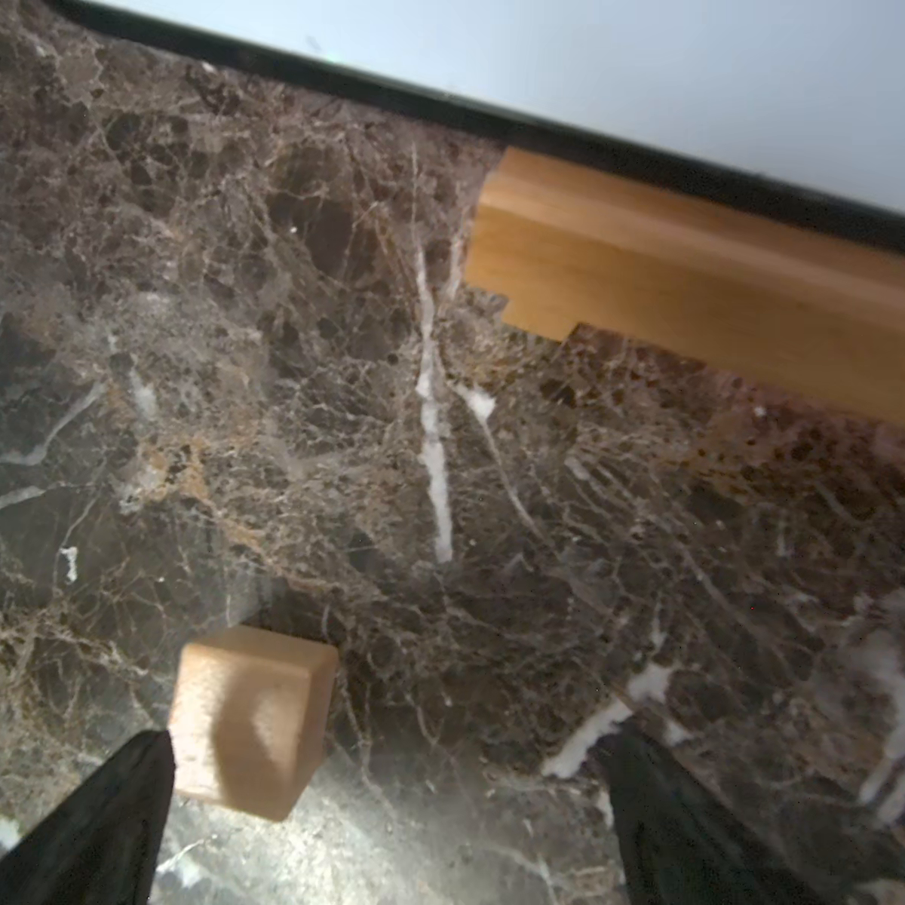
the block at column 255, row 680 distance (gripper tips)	0.033 metres
